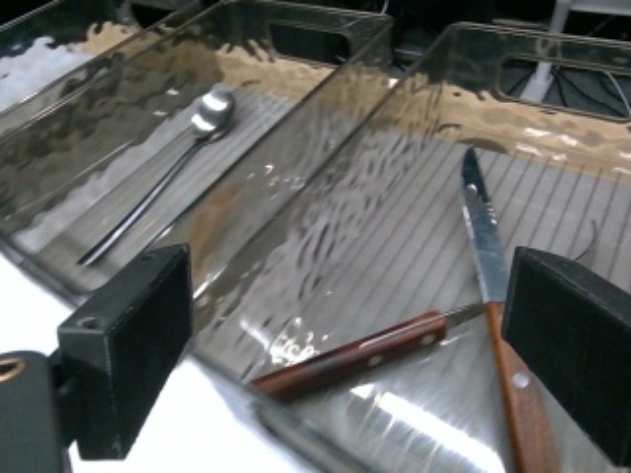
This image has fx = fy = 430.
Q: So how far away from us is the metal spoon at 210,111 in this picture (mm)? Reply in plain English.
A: The camera is separated from the metal spoon at 210,111 by 338 millimetres.
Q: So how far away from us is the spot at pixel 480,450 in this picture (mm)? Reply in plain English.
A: The camera is separated from the spot at pixel 480,450 by 180 millimetres.
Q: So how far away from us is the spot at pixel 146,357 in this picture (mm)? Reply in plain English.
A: The camera is separated from the spot at pixel 146,357 by 74 millimetres.
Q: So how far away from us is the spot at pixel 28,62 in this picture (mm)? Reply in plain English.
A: The camera is separated from the spot at pixel 28,62 by 402 millimetres.
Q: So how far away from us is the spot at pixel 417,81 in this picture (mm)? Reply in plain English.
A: The camera is separated from the spot at pixel 417,81 by 258 millimetres.
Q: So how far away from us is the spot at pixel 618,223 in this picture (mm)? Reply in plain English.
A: The camera is separated from the spot at pixel 618,223 by 245 millimetres.
